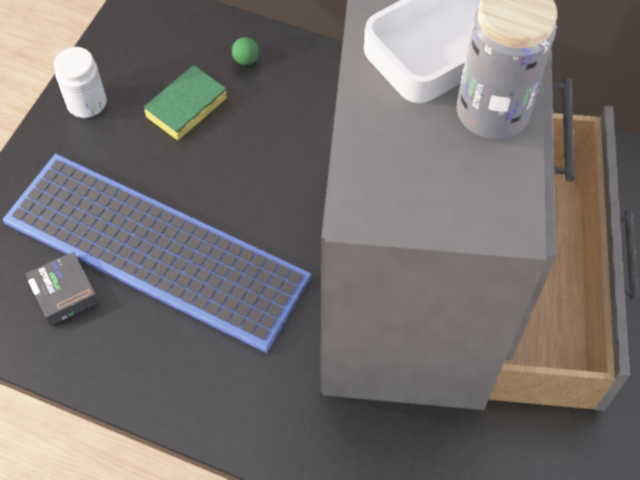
The distance from the camera to the box @ x=62, y=288 is 1.35 meters.
The depth of the keyboard @ x=160, y=251 is 1.39 meters.
The depth of the jar @ x=80, y=82 is 1.46 meters.
Along the camera's viewing axis, the point at x=290, y=105 is 1.54 meters out.
Looking through the camera, the point at x=314, y=389 is about 1.31 meters away.
The range offset of the point at x=187, y=126 beyond the tray @ x=421, y=45 is 0.44 meters.
